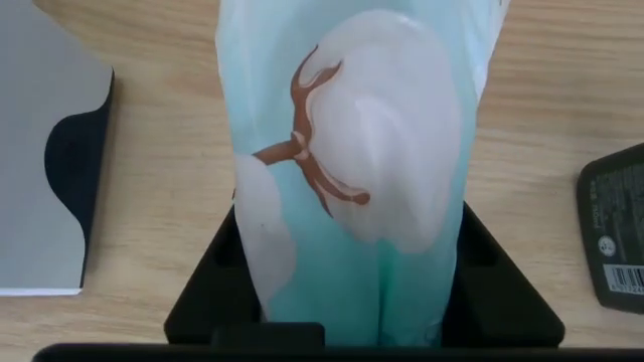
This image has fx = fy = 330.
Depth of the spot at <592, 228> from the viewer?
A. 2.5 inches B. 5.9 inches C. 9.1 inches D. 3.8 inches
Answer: B.
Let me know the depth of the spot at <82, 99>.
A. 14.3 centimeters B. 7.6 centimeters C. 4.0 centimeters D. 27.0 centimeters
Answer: A.
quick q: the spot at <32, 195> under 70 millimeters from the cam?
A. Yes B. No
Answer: B.
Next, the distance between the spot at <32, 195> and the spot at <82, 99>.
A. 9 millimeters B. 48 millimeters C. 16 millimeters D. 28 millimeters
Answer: B.
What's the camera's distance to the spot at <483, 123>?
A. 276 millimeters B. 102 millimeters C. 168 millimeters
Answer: C.
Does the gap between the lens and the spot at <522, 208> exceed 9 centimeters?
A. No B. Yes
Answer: B.
